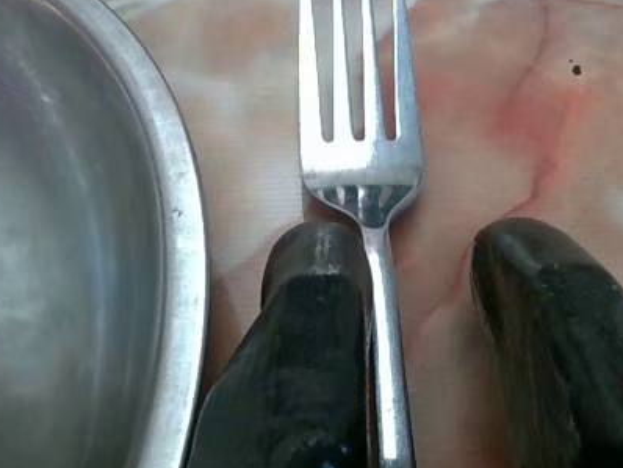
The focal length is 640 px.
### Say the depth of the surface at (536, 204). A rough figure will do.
Depth: 12cm.

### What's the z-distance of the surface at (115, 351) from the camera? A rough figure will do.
Looks like 10cm.

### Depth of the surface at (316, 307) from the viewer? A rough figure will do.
8cm from the camera.

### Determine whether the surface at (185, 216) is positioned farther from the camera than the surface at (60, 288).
no

